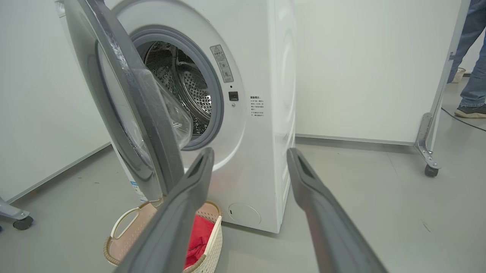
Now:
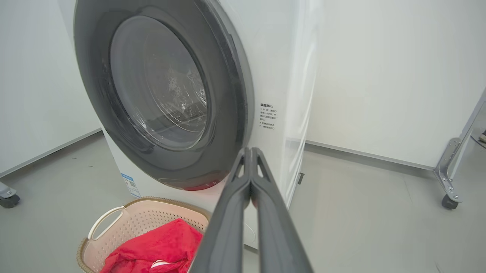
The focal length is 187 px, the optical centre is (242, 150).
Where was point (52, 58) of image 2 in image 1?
[51, 85]
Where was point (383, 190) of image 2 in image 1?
[371, 169]
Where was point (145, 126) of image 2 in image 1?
hidden
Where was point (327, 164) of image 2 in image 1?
[318, 153]
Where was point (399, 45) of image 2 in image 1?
[364, 38]
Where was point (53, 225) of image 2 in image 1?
[70, 238]
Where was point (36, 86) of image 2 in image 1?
[39, 112]
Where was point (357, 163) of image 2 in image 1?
[345, 149]
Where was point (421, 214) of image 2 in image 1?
[407, 184]
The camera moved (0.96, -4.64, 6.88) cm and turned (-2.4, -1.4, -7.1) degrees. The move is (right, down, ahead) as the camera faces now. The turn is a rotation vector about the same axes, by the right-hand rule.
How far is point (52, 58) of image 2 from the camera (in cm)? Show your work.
Match in image 1: (51, 85)
Lens distortion: too large to triangulate
Depth ≈ 84.1 cm
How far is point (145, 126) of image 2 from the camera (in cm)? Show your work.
Match in image 1: hidden, so can't triangulate
Depth ≈ 48.4 cm
